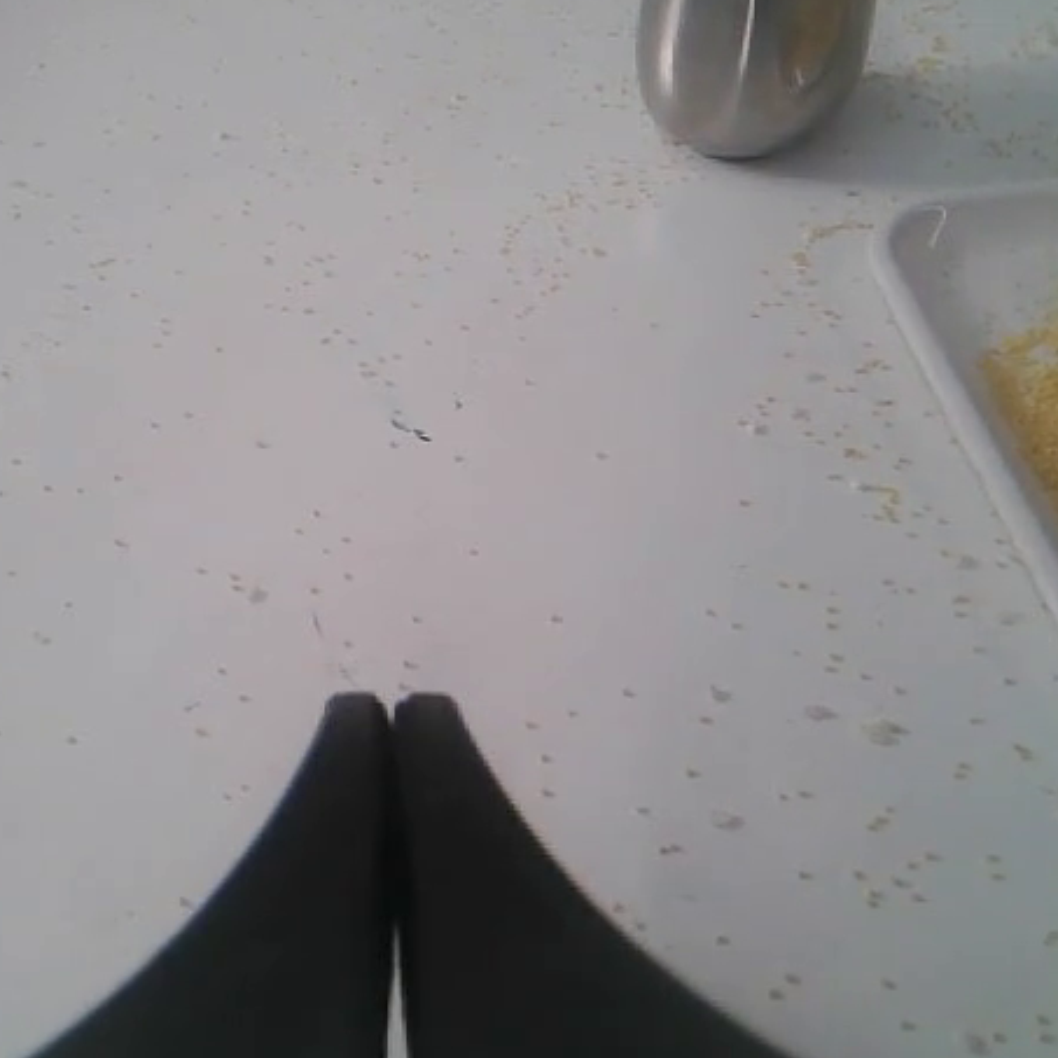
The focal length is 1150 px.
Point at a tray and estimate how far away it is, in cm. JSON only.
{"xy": [937, 232], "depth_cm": 35.1}
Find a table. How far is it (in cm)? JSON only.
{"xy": [96, 430], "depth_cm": 33.8}
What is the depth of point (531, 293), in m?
0.362
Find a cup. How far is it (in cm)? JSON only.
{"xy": [753, 59], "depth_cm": 36.9}
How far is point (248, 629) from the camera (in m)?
0.284
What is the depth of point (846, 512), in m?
0.291
